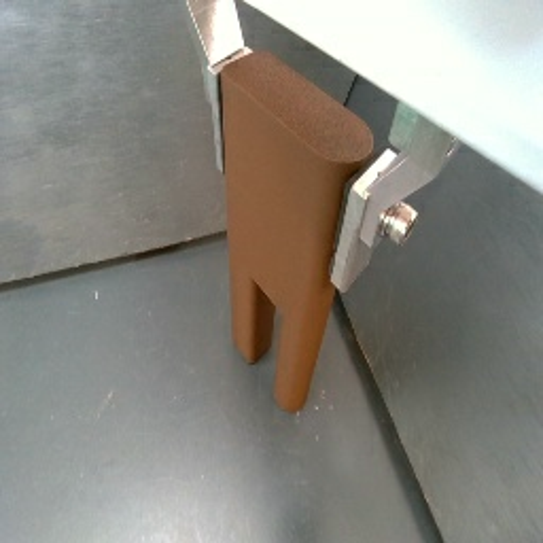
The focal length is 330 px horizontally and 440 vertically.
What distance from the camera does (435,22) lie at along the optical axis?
66mm

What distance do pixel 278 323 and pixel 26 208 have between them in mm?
205

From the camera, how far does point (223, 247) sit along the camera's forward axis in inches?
11.53

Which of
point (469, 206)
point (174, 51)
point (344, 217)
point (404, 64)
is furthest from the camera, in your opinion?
point (174, 51)

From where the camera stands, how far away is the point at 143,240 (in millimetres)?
276

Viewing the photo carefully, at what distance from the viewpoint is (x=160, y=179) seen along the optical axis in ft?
0.90

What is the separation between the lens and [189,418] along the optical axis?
0.22 m

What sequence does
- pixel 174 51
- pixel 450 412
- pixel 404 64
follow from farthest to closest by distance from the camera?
pixel 174 51 > pixel 450 412 > pixel 404 64

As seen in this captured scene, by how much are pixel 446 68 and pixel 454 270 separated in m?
0.16

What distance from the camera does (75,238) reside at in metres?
0.26

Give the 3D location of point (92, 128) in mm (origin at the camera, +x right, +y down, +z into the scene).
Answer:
(-135, -85, 257)

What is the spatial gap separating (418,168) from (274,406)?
0.532ft

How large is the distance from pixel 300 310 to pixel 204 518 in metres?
0.11

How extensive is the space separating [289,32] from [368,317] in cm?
19.1

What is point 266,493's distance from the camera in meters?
0.20

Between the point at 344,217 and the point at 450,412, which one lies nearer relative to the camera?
the point at 344,217

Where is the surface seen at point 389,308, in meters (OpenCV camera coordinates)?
(0.085, 0.018, 0.226)

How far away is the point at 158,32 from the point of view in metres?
0.26

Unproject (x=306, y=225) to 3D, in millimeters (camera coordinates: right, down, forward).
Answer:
(15, -13, 124)

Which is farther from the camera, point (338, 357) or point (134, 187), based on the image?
point (134, 187)

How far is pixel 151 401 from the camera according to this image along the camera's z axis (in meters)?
0.22

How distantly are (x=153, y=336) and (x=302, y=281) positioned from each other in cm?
14.8

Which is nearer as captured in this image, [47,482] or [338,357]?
[47,482]
